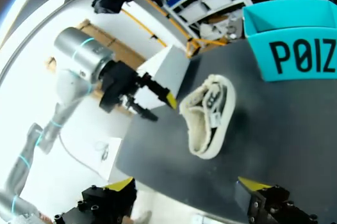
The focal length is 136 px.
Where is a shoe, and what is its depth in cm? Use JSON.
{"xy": [209, 116], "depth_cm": 30.9}
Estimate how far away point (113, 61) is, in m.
0.25
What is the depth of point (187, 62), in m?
0.66
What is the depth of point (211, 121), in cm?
31.4
